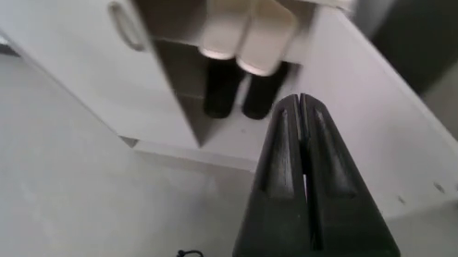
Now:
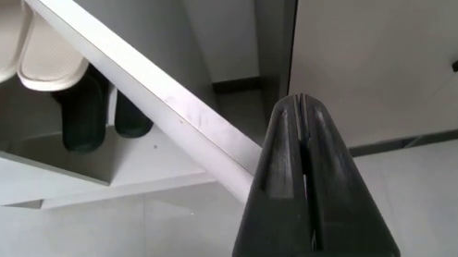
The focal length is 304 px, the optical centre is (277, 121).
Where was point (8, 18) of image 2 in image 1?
[231, 18]
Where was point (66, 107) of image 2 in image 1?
[212, 81]
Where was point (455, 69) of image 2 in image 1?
out of view
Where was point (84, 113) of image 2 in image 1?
[224, 89]
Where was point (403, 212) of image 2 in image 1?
[422, 254]
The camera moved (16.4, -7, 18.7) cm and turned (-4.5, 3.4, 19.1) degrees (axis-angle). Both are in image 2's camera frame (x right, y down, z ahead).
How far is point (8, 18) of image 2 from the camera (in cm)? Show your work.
Match in image 1: (231, 18)
Lens distortion: small
Corrected for the turn = (231, 18) rotated by (4.5, -3.4, -19.1) degrees = (174, 14)
Disparity in x = 174 - 8 = 166 px
Pixels from centre = 174 - 277 = -103 px
Depth = (focal length * move right - pixels from centre * move ahead) / disparity = (304 * 16.4 - (-103) * 18.7) / 166 = (4985.6 - (-1926.1)) / 166 = 6911.7 / 166 = 41.6 cm
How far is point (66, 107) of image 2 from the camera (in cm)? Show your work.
Match in image 1: (212, 81)
Lens distortion: small
Corrected for the turn = (212, 81) rotated by (4.5, -3.4, -19.1) degrees = (179, 83)
Disparity in x = 179 - 66 = 113 px
Pixels from centre = 179 - 277 = -98 px
Depth = (focal length * move right - pixels from centre * move ahead) / disparity = (304 * 16.4 - (-98) * 18.7) / 113 = (4985.6 - (-1832.6)) / 113 = 6818.2 / 113 = 60.3 cm
